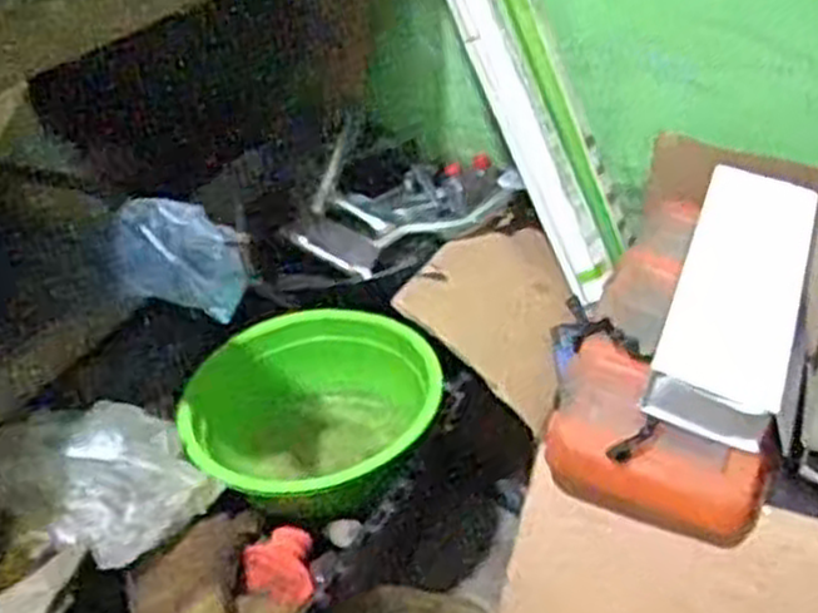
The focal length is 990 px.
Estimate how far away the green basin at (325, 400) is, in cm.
89.6
